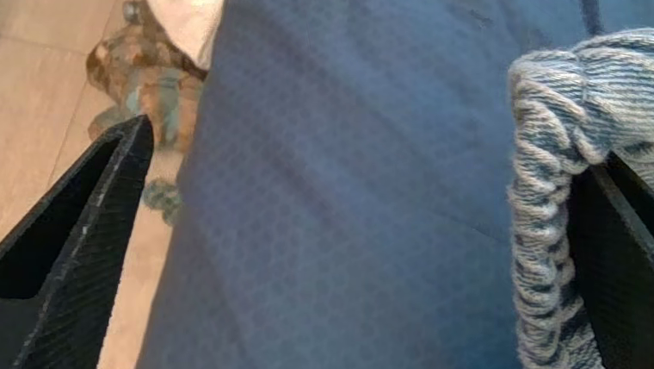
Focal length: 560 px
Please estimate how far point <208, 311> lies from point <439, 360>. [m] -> around 0.096 m
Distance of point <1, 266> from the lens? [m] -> around 0.079 m
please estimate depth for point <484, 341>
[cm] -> around 23.4 cm
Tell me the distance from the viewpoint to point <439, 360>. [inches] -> around 9.0 in
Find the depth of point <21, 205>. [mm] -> around 861 mm
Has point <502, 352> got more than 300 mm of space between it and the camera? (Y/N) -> N
